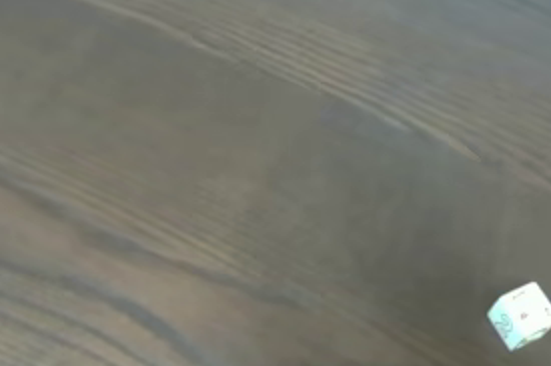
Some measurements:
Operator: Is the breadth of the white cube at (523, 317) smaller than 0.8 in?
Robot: No.
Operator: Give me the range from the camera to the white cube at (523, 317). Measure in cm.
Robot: 42.6
